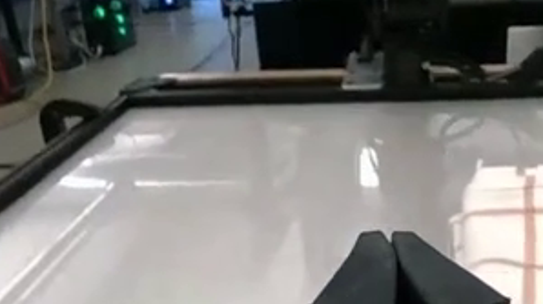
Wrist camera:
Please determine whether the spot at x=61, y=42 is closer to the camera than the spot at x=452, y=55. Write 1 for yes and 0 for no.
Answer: 0
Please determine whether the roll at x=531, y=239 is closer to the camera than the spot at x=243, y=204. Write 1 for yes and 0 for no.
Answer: 1
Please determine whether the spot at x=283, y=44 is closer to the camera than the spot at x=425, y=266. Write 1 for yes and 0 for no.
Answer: 0
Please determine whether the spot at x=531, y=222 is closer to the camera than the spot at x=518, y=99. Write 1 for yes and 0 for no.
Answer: 1
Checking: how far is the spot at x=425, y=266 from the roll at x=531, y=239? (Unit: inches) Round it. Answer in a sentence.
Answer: The distance separating the spot at x=425, y=266 and the roll at x=531, y=239 is roughly 11 inches.
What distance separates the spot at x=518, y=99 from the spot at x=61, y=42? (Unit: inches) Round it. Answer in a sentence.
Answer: The 3D distance between the spot at x=518, y=99 and the spot at x=61, y=42 comes to 147 inches.
